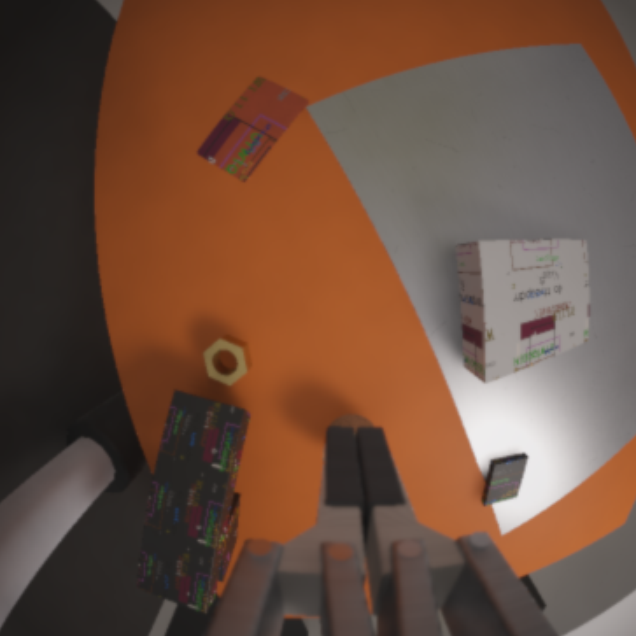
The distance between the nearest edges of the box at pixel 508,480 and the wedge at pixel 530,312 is 4.0 inches.
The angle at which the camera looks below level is 81 degrees.
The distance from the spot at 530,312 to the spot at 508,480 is 6.9 inches.
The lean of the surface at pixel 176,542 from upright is 56 degrees.
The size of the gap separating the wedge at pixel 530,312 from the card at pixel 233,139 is 6.3 inches.
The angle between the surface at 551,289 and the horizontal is 16 degrees.
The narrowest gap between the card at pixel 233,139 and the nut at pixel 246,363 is 4.7 inches.
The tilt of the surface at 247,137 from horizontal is 0 degrees.
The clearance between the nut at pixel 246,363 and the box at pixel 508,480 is 9.4 inches.
